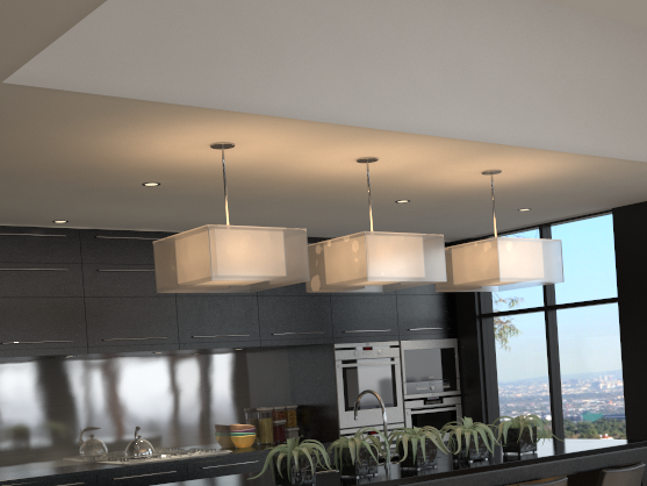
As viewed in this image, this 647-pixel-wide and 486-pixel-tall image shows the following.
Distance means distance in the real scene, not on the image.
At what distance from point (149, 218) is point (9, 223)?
91 cm

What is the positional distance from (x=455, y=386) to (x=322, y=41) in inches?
199

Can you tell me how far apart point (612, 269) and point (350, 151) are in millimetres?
3471

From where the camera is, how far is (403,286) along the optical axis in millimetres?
5805

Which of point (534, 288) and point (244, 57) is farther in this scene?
point (534, 288)

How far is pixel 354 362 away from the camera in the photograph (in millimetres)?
8610

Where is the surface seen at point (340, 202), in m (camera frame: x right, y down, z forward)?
(0.12, -0.26, 7.01)

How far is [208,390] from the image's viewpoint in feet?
28.0

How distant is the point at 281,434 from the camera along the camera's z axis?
8715 mm

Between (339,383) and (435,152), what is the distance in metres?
3.33

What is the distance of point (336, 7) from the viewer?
4958 mm

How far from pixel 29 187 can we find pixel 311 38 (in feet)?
6.55

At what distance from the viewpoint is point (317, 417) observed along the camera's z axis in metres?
8.66

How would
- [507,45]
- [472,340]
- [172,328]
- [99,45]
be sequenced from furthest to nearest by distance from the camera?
[472,340], [172,328], [507,45], [99,45]

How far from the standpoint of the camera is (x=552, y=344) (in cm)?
854

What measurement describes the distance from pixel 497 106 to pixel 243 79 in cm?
157

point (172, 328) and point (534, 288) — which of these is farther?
point (534, 288)

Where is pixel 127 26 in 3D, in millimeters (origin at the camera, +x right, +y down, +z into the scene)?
(-780, -851, 4297)

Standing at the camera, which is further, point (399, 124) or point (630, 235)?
point (630, 235)

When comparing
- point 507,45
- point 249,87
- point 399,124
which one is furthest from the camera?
point 507,45

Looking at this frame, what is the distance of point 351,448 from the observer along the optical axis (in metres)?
4.90

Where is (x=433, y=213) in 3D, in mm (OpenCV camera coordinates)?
(823, -215, 7719)

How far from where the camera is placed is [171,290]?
5.15 m
